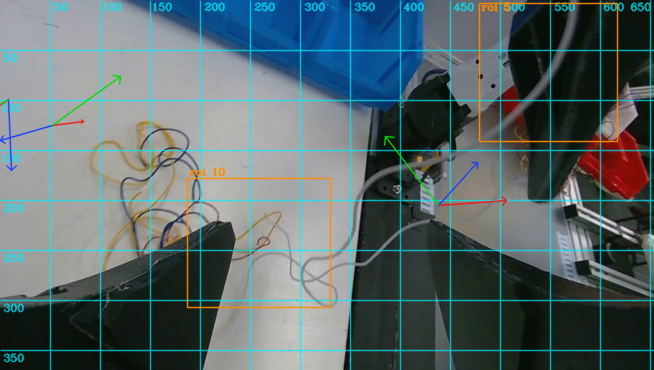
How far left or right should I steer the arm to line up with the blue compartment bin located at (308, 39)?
Left by 1.3 inches

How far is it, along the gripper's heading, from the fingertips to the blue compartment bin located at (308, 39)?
13.9 inches

